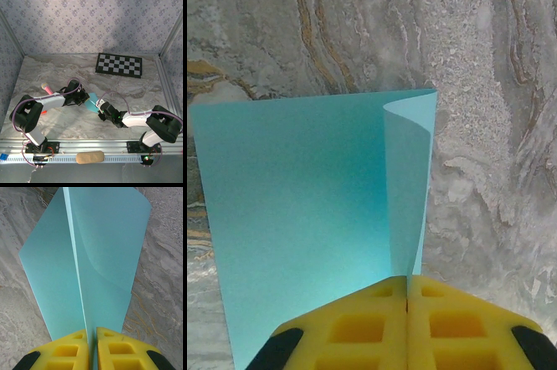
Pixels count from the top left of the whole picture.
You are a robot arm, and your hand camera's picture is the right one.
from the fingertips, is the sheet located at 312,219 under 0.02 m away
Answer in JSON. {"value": false}
